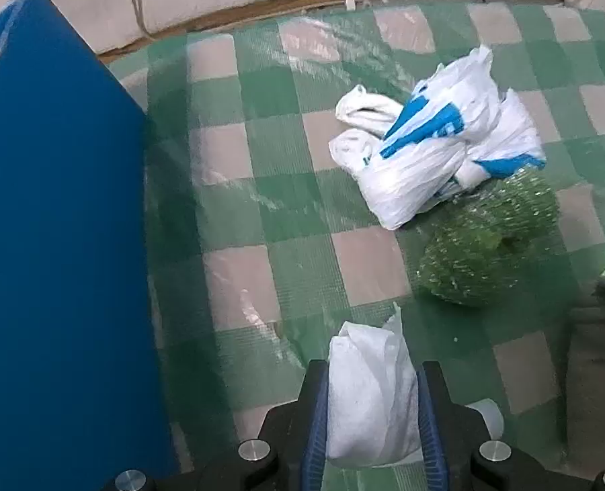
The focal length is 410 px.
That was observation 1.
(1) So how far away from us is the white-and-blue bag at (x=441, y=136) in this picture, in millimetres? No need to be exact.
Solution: Depth: 158 mm.
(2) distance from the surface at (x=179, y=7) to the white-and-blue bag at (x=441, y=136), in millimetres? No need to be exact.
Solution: About 763 mm.
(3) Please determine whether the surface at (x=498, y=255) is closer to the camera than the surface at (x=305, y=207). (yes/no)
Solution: Yes.
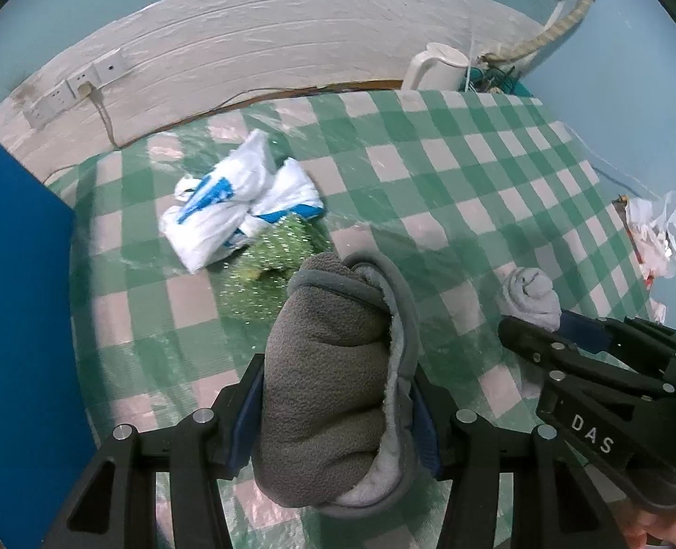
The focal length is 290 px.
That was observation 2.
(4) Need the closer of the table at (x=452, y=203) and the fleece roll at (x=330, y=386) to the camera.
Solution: I'd say the fleece roll.
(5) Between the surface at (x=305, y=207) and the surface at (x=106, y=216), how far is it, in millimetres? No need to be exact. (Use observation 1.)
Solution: Just about 91 mm.
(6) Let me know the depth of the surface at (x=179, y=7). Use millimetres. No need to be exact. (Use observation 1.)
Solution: Estimated at 704 mm.
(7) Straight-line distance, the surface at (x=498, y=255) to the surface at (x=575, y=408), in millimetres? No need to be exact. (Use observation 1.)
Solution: That's roughly 79 mm.
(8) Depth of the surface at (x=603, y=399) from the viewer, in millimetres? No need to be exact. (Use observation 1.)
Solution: I'd say 130 mm.
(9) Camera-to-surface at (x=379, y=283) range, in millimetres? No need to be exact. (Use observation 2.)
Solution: Close to 104 mm.
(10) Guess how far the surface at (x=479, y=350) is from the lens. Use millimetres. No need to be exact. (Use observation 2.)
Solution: Roughly 190 mm.
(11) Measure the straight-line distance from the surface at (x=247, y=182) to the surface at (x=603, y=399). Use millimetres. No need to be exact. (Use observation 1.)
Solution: Approximately 190 mm.
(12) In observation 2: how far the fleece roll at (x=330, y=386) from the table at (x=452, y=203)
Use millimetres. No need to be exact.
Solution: Estimated: 198 mm.
